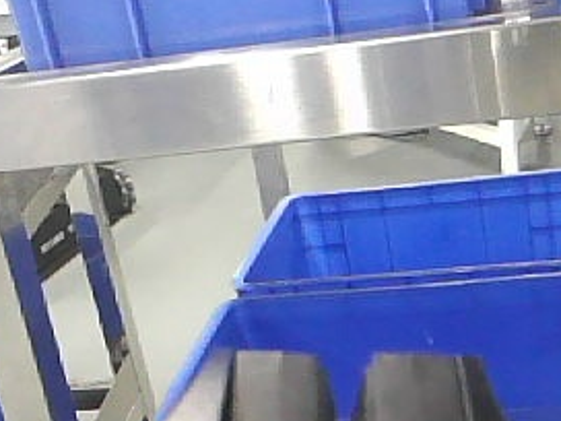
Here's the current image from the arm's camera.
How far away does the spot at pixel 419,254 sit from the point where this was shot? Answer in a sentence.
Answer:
It's roughly 57.2 inches from the lens.
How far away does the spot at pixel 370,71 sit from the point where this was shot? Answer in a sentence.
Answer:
It's roughly 24.4 inches from the lens.
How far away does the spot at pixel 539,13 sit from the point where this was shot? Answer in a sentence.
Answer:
It's roughly 24.5 inches from the lens.
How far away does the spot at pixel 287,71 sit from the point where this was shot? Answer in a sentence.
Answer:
It's roughly 24.7 inches from the lens.
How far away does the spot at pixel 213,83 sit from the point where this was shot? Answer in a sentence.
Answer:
It's roughly 25.1 inches from the lens.
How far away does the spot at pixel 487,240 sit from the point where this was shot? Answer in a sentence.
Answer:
It's roughly 56.5 inches from the lens.
